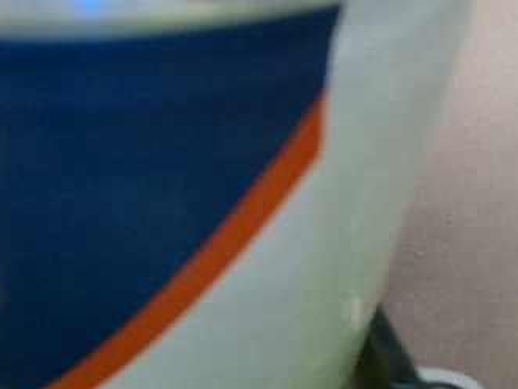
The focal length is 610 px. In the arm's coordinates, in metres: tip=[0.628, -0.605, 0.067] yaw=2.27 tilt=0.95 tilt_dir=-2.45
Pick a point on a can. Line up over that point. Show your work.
Can: pixel (118, 166)
Spot straight below the gripper: (179, 338)
Error right in the picture ≈ -0.006 m
Error up in the picture ≈ -0.016 m (measured parallel to the ground, though from here the point appears above the landing spot)
Picture right, in the arm's axes = (cos(yaw), sin(yaw)) = (cos(2.27), sin(2.27)) = (-0.644, 0.765)
Picture up, in the arm's axes = (-sin(yaw), cos(yaw)) = (-0.765, -0.644)
Move = error right × picture right + error up × picture up = -0.006 × (-0.644, 0.765) + (-0.016) × (-0.765, -0.644) = (0.016, 0.006) m
New position = tip + move = (0.628, -0.605) + (0.016, 0.006) = (0.644, -0.599) m
Distance to move = √(0.016² + 0.006²) = 0.017 m
Already lined up (within 0.02 m)? 0.017 < 0.02, so yes
